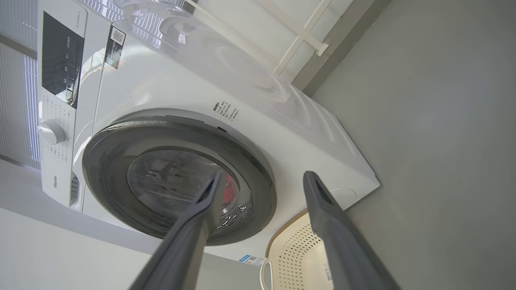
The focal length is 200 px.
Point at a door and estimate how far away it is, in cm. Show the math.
Location: (109, 161)
Opposite edges: (82, 164), (275, 193)
Apparent size = sqrt((275 - 82)^2 + (193 - 164)^2) = 195 px
Actual size ≈ 44.6 cm
Depth = focal length * actual size / apparent size = 200 * 44.6 / 195 = 45.7 cm
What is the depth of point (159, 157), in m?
0.476
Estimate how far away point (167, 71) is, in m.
0.355
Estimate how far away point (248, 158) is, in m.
0.421
